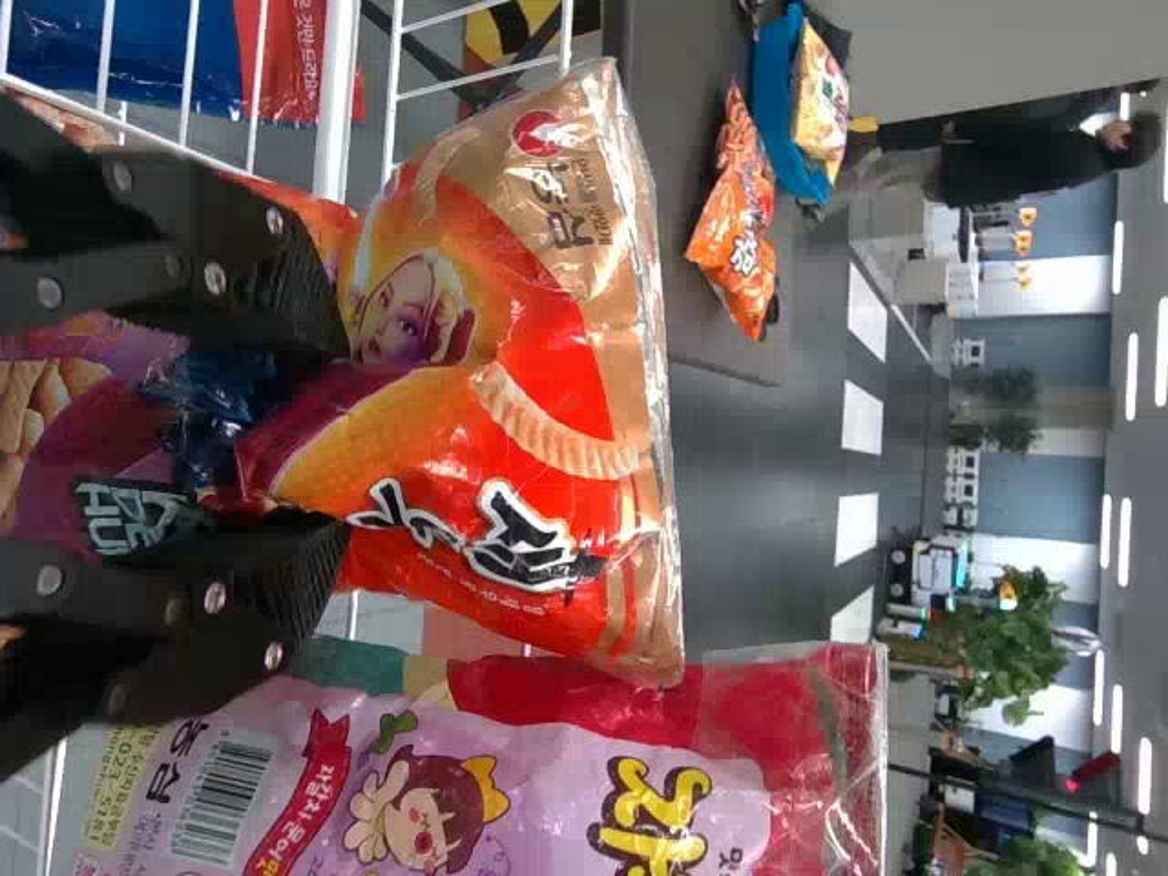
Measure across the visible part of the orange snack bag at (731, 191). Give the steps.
Actual size ≈ 33.1 cm
Edge pixels: (731, 88), (731, 312)
Apparent size = 312 - 88 = 224 px
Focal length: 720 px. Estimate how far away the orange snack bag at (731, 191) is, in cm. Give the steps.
Depth = focal length × actual size / apparent size = 720 × 33.1 / 224 = 106.4 cm
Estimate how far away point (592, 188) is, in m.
0.16
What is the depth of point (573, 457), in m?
0.15
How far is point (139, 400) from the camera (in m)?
0.16
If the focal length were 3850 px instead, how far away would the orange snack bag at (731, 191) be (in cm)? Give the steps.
Depth = focal length × actual size / apparent size = 3850 × 33.1 / 224 = 568.9 cm
